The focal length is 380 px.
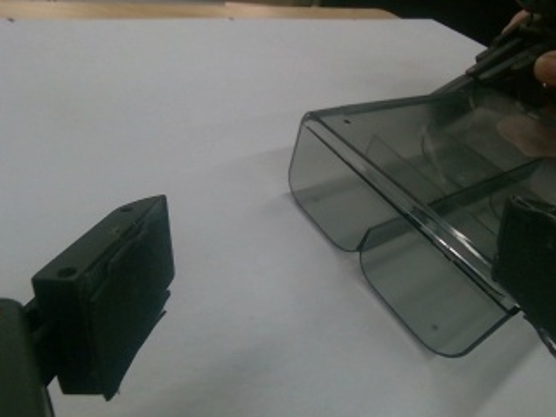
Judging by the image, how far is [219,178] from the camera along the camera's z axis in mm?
214

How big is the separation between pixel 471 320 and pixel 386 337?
3.6 cm

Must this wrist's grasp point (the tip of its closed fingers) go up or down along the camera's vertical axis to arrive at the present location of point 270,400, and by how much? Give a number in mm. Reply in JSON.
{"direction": "down", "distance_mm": 65}

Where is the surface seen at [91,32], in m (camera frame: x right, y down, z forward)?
(-0.154, -0.146, 0.317)

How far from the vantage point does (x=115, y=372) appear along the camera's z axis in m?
0.073

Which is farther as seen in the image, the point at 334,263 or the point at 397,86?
the point at 397,86

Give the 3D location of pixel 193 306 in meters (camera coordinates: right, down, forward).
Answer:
(-0.033, 0.039, 0.152)

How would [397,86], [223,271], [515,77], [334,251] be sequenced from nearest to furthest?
[223,271]
[334,251]
[515,77]
[397,86]

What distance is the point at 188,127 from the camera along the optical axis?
24.4 centimetres

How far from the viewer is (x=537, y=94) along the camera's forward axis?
27.8 cm

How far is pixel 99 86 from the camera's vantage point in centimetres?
25.8

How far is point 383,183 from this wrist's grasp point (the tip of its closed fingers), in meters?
0.068

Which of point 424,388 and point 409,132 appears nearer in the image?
point 424,388

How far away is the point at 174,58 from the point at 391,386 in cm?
28.8

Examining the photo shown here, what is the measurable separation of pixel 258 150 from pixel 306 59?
0.578 ft

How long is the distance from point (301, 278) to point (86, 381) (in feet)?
0.374

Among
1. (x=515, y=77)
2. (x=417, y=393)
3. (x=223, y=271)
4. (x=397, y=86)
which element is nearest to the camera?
(x=417, y=393)

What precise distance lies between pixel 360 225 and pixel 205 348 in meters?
0.090

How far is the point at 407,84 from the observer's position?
1.269 feet

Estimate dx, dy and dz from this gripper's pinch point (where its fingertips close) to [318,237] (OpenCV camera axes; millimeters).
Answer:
(7, 13, 84)

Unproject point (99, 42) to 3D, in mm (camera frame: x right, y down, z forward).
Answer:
(-142, -133, 306)

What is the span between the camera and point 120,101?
0.818 ft

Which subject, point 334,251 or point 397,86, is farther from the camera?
point 397,86

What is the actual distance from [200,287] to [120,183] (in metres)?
0.075

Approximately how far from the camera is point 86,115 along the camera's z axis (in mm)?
230

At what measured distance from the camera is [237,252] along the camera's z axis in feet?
0.580

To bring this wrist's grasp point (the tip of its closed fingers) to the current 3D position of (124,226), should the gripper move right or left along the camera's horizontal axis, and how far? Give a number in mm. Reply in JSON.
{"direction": "left", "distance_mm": 47}
